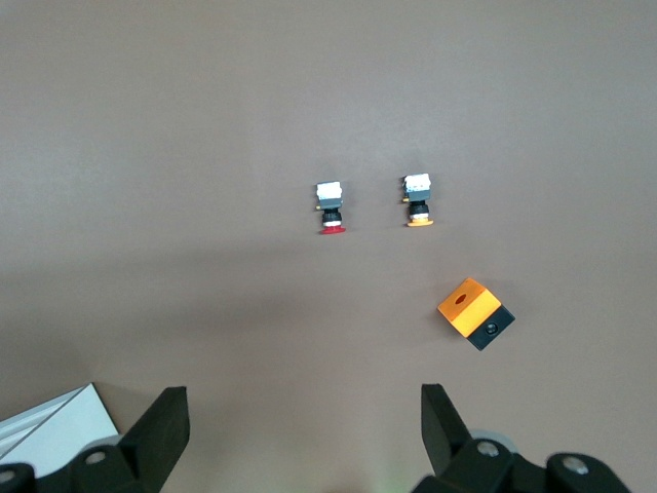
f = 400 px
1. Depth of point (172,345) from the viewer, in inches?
25.6
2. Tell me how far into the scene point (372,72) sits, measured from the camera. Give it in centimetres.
58.4
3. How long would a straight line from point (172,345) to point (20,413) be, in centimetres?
29.0
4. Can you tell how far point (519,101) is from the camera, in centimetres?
59.1
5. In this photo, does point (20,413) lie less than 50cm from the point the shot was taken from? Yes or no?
no
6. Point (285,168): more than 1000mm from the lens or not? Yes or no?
no
